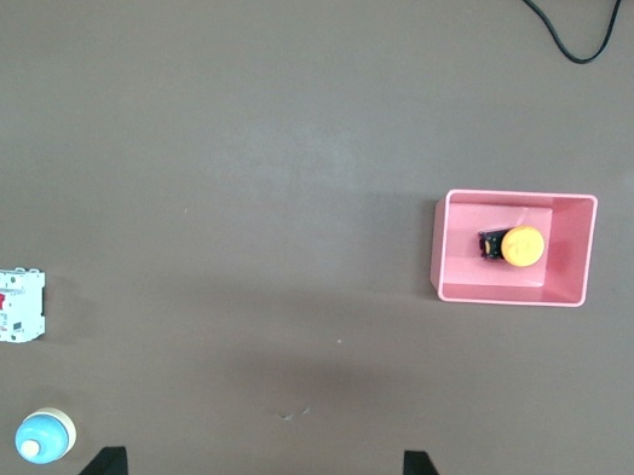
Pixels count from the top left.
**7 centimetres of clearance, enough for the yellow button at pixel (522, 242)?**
yes

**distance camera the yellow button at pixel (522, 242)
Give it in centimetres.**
43.9

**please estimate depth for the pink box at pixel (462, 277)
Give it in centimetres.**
52.6

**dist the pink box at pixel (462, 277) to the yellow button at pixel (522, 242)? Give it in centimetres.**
9.6

